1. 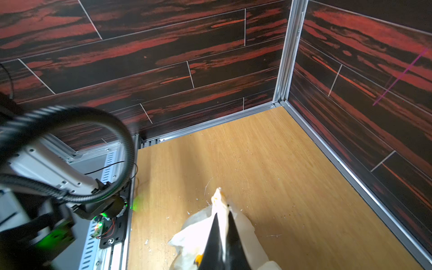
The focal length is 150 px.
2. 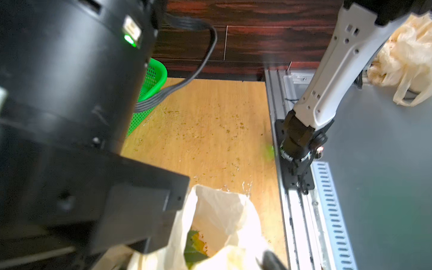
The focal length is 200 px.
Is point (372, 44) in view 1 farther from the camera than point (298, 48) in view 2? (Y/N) N.
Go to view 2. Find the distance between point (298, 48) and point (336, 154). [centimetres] 32.6cm.
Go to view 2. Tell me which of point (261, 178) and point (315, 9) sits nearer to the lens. Point (261, 178).
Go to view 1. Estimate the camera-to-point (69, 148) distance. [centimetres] 67.3cm.
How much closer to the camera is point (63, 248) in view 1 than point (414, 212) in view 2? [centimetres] 31.5cm.
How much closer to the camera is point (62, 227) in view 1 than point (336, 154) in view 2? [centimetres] 39.3cm.
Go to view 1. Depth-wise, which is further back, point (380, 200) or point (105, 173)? Point (105, 173).
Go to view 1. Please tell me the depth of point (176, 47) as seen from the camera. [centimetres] 52.0cm.
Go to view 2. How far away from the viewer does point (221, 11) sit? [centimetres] 58.7cm.
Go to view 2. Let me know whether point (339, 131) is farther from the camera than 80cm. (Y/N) N.
